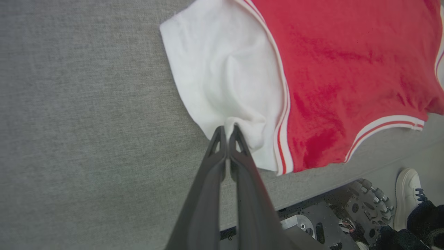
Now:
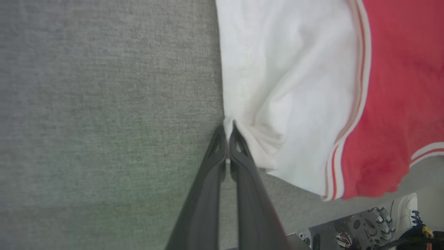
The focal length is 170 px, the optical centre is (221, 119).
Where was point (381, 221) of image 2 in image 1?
[377, 201]
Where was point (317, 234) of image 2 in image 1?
[319, 223]
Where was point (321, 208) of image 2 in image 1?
[285, 185]
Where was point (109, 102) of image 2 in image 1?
[98, 121]
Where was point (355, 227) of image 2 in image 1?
[354, 211]
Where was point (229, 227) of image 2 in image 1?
hidden
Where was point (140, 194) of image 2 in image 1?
[129, 187]
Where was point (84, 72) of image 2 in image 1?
[78, 103]
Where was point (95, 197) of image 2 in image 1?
[96, 192]
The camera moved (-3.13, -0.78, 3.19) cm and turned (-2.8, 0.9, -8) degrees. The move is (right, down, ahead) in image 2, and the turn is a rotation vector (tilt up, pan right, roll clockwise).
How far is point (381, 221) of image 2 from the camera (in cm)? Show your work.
In image 1: (377, 201)
Lens distortion: too large to triangulate
Estimated depth: about 38.0 cm
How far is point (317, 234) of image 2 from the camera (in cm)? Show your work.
In image 1: (319, 223)
Lens distortion: too large to triangulate
Estimated depth: about 37.9 cm
